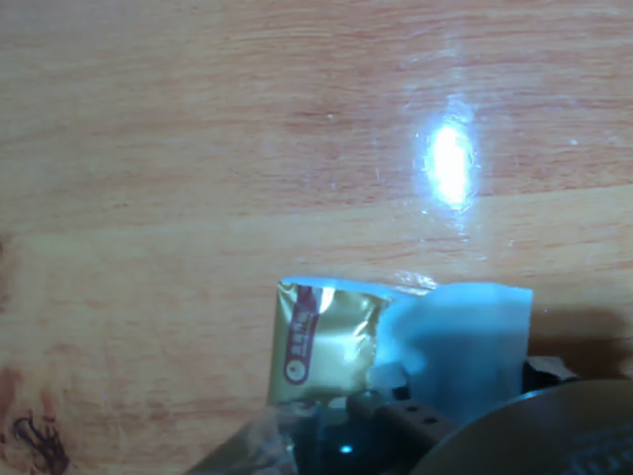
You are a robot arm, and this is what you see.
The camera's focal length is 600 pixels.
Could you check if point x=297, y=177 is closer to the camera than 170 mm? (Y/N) N.
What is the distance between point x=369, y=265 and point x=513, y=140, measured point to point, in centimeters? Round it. 8
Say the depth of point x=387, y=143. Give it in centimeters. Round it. 27
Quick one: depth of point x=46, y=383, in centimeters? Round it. 30
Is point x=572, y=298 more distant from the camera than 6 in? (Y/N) Y.
